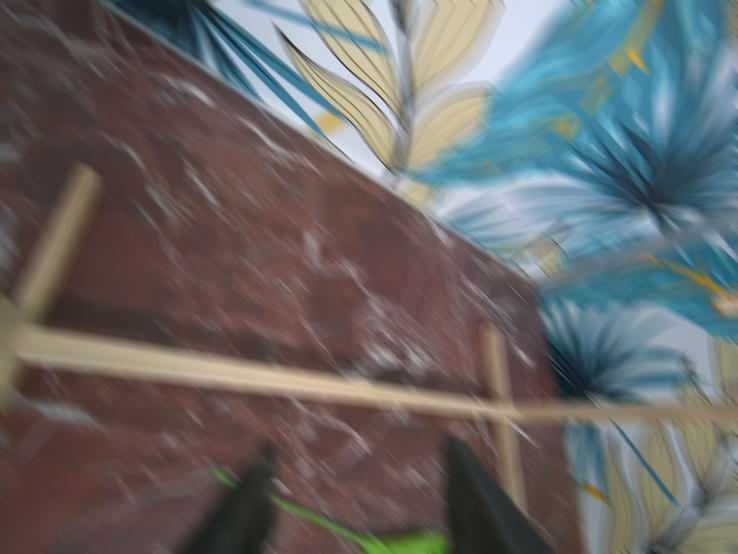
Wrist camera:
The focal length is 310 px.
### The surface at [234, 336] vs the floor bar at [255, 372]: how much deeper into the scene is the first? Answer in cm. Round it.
approximately 4 cm

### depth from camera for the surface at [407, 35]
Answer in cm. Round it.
approximately 37 cm

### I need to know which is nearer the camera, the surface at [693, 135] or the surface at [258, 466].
the surface at [258, 466]

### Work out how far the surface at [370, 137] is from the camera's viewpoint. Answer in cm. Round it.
approximately 49 cm

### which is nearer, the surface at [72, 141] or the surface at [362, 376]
the surface at [72, 141]

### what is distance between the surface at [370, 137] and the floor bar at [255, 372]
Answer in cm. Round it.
approximately 38 cm

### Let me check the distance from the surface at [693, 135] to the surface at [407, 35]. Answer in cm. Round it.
approximately 47 cm

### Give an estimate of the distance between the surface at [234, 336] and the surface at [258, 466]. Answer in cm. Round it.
approximately 25 cm

